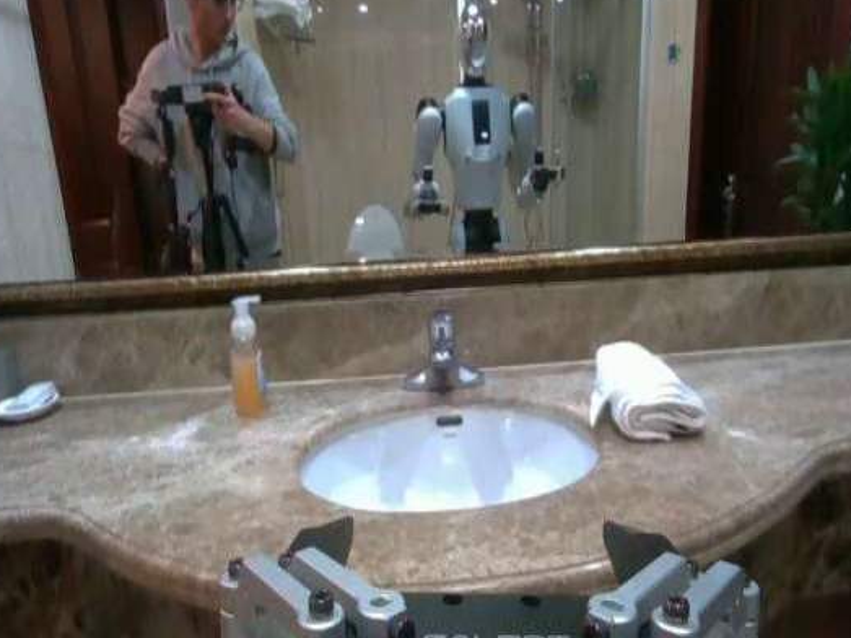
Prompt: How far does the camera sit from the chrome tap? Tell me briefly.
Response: Looking through the camera, the chrome tap is about 0.818 m away.

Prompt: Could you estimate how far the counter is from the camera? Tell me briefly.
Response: The range from the camera to the counter is 0.707 m.

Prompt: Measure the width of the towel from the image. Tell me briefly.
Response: The physical width of the towel comes out to 0.146 m.

